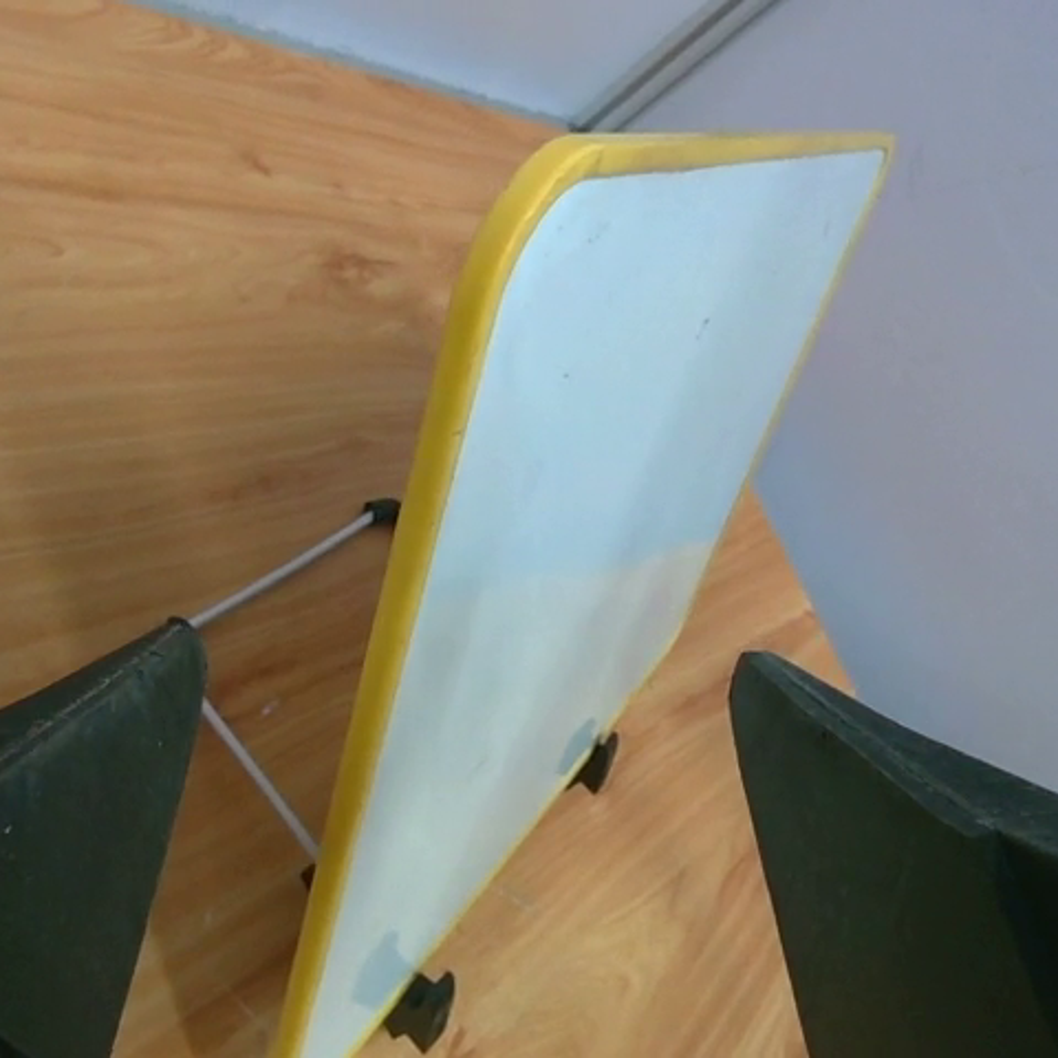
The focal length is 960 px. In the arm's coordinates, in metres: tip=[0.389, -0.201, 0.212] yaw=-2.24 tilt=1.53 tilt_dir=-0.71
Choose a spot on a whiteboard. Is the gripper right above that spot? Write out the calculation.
Whiteboard: pixel (660, 243)
Where the gripper would land: (6, 908)
Offset right in the picture ≈ 0.020 m
Offset up in the picture ≈ 0.087 m
Picture right, in the arm's axes = (cos(yaw), sin(yaw)) = (cos(-2.24), sin(-2.24)) = (-0.620, -0.784)
Picture up, in the arm's axes = (-sin(yaw), cos(yaw)) = (0.784, -0.620)
Move = offset right × picture right + offset up × picture up = 0.020 × (-0.620, -0.784) + 0.087 × (0.784, -0.620) = (0.056, -0.070) m
New position = tip + move = (0.389, -0.201) + (0.056, -0.070) = (0.445, -0.271) m
Distance to move = √(0.056² + (-0.070)²) = 0.090 m
Lined up (within 0.02 m)? 0.090 ≥ 0.02, so no
